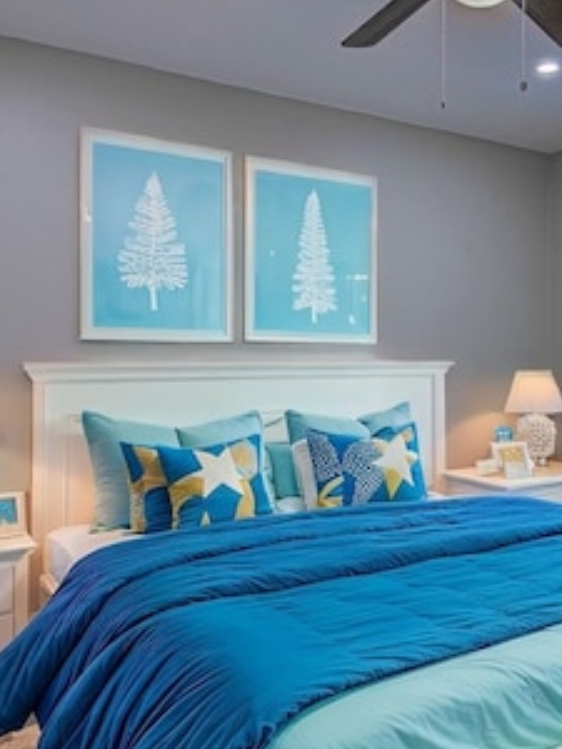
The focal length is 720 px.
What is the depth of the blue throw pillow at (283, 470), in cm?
317.7
